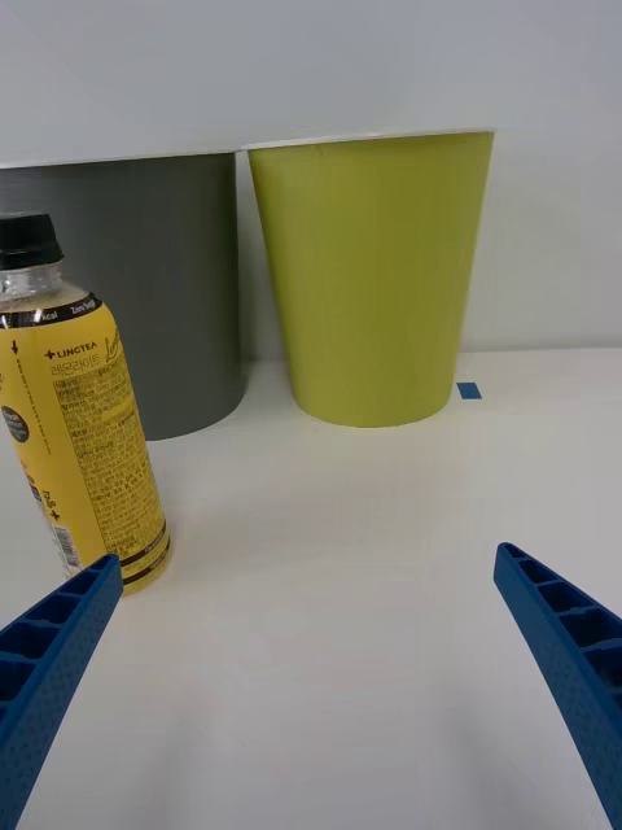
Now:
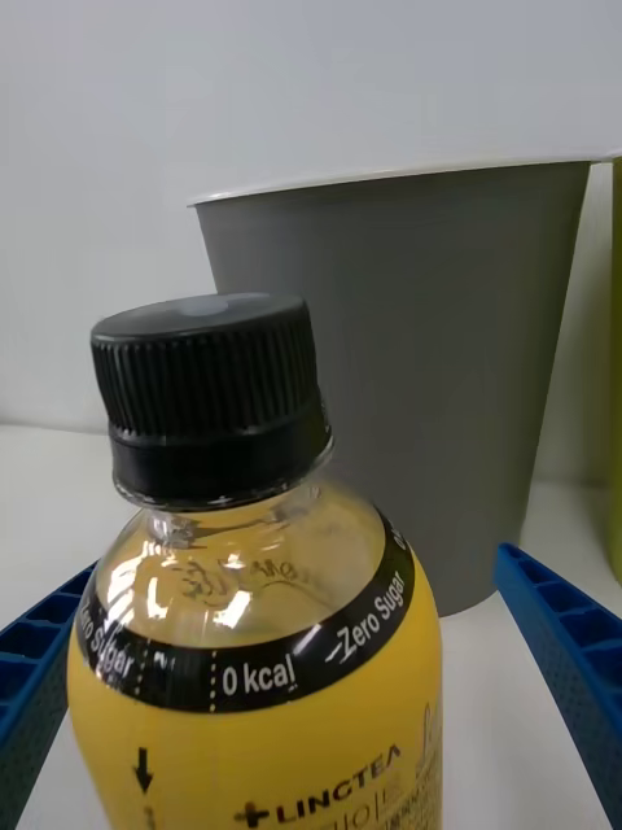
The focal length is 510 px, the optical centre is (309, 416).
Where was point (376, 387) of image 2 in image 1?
[117, 283]
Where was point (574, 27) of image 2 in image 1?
[230, 63]
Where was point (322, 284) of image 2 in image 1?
[73, 221]
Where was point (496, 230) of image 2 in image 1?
[169, 191]
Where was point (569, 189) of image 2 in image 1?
[211, 169]
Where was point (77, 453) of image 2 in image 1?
out of view
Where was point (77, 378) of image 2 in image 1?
out of view
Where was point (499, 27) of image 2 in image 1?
[185, 55]
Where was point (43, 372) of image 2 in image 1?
out of view
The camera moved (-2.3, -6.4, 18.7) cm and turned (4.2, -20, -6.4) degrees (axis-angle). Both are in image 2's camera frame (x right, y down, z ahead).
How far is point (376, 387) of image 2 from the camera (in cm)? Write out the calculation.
Match in image 1: (117, 283)
Lens distortion: small
Without the rotation = (117, 283) rotated by (-4.2, 20, 6.4) degrees = (317, 320)
Parallax in y = 320 - 387 = -67 px
Pixels from centre = 320 - 416 = -96 px
Depth = (focal length * move down - pixels from centre * move ahead) / parallax = (510 * (-6.4) - (-96) * 18.7) / (-67) = (-3264 - (-1795.2)) / (-67) = -1468.8 / (-67) = 21.9 cm
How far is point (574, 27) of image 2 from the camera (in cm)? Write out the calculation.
Match in image 1: (230, 63)
Lens distortion: small
Without the rotation = (230, 63) rotated by (-4.2, 20, 6.4) degrees = (446, 113)
Parallax in x = 446 - 574 = -128 px
Pixels from centre = 446 - 309 = 137 px
Depth = (focal length * move right - pixels from centre * move ahead) / parallax = (510 * (-2.3) - 137 * 18.7) / (-128) = (-1173 - 2561.9) / (-128) = -3734.9 / (-128) = 29.2 cm
